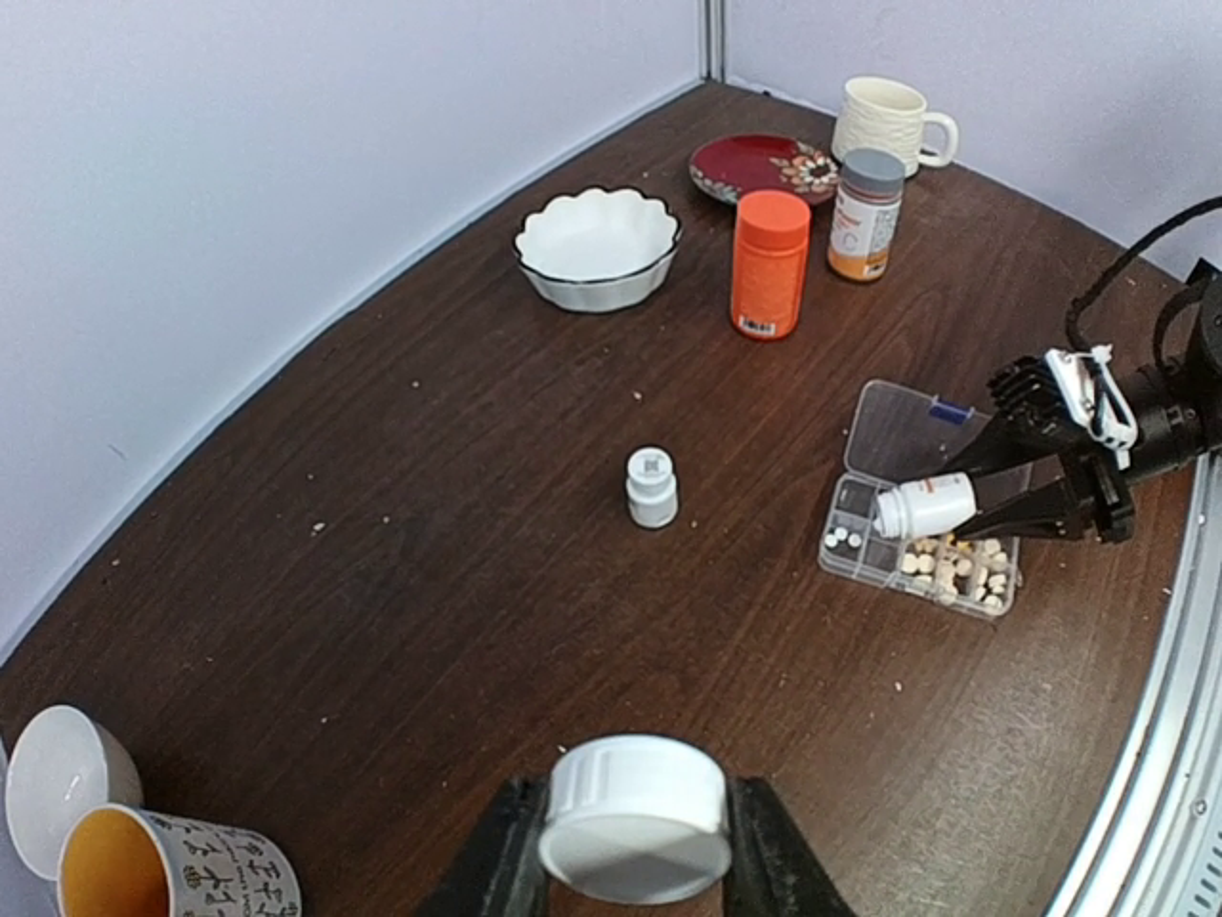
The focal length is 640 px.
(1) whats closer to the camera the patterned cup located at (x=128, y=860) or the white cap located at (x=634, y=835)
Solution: The white cap
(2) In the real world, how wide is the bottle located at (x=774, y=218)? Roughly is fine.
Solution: Approx. 2in
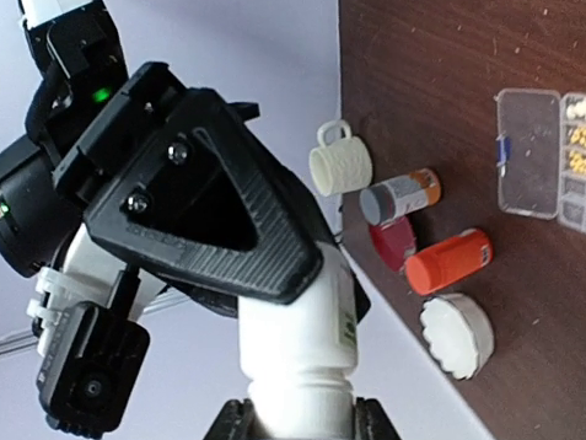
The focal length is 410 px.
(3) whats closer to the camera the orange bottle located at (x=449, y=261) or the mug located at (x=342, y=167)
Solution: The orange bottle
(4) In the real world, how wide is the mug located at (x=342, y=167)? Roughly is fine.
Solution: Approx. 4in
